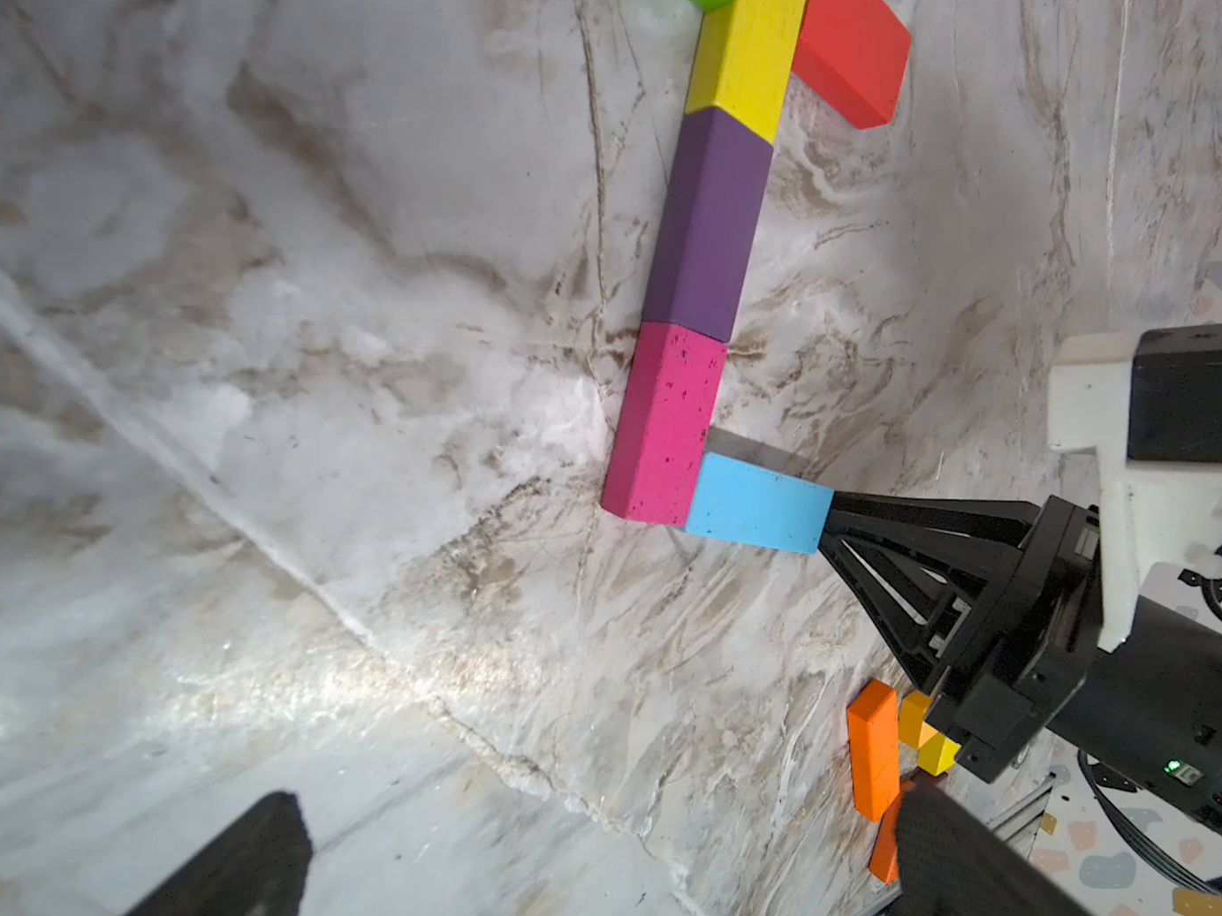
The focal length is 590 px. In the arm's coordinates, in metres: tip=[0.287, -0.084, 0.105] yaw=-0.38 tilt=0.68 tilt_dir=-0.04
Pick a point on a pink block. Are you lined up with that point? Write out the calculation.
Pink block: pixel (667, 399)
Spot straight below the gripper: (399, 599)
Gap right in the image: about 0.084 m
Gap up in the image: about 0.048 m
Image right, in the arm's axes = (cos(yaw), sin(yaw)) = (cos(-0.38), sin(-0.38)) = (0.929, -0.371)
Image up, in the arm's axes = (-sin(yaw), cos(yaw)) = (0.371, 0.929)
Move = gap right * image right + gap up * image up = 0.084 * (0.929, -0.371) + 0.048 * (0.371, 0.929) = (0.096, 0.013) m
New position = tip + move = (0.287, -0.084) + (0.096, 0.013) = (0.383, -0.071) m
Distance to move = sqrt(0.096^2 + 0.013^2) = 0.097 m
Lined up (within 0.02 m)? 0.097 >= 0.02, so no
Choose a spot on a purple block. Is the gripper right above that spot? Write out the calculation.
Purple block: pixel (720, 170)
Spot straight below the gripper: (399, 599)
Gap right in the image: about 0.104 m
Gap up in the image: about 0.112 m
Image right, in the arm's axes = (cos(yaw), sin(yaw)) = (cos(-0.38), sin(-0.38)) = (0.929, -0.371)
Image up, in the arm's axes = (-sin(yaw), cos(yaw)) = (0.371, 0.929)
Move = gap right * image right + gap up * image up = 0.104 * (0.929, -0.371) + 0.112 * (0.371, 0.929) = (0.138, 0.065) m
New position = tip + move = (0.287, -0.084) + (0.138, 0.065) = (0.425, -0.019) m
Distance to move = sqrt(0.138^2 + 0.065^2) = 0.153 m
Lined up (within 0.02 m)? 0.153 >= 0.02, so no
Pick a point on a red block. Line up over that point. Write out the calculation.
Red block: pixel (855, 42)
Spot straight below the gripper: (399, 599)
Gap right in the image: about 0.165 m
Gap up in the image: about 0.158 m
Image right, in the arm's axes = (cos(yaw), sin(yaw)) = (cos(-0.38), sin(-0.38)) = (0.929, -0.371)
Image up, in the arm's axes = (-sin(yaw), cos(yaw)) = (0.371, 0.929)
Move = gap right * image right + gap up * image up = 0.165 * (0.929, -0.371) + 0.158 * (0.371, 0.929) = (0.212, 0.086) m
New position = tip + move = (0.287, -0.084) + (0.212, 0.086) = (0.499, 0.002) m
Distance to move = sqrt(0.212^2 + 0.086^2) = 0.229 m
Lined up already (within 0.02 m)? 0.229 >= 0.02, so no
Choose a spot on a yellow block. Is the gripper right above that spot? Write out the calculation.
Yellow block: pixel (749, 34)
Spot straight below the gripper: (399, 599)
Gap right in the image: about 0.113 m
Gap up in the image: about 0.148 m
Image right, in the arm's axes = (cos(yaw), sin(yaw)) = (cos(-0.38), sin(-0.38)) = (0.929, -0.371)
Image up, in the arm's axes = (-sin(yaw), cos(yaw)) = (0.371, 0.929)
Move = gap right * image right + gap up * image up = 0.113 * (0.929, -0.371) + 0.148 * (0.371, 0.929) = (0.160, 0.096) m
New position = tip + move = (0.287, -0.084) + (0.160, 0.096) = (0.447, 0.012) m
Distance to move = sqrt(0.160^2 + 0.096^2) = 0.187 m
Lined up (within 0.02 m)? 0.187 >= 0.02, so no
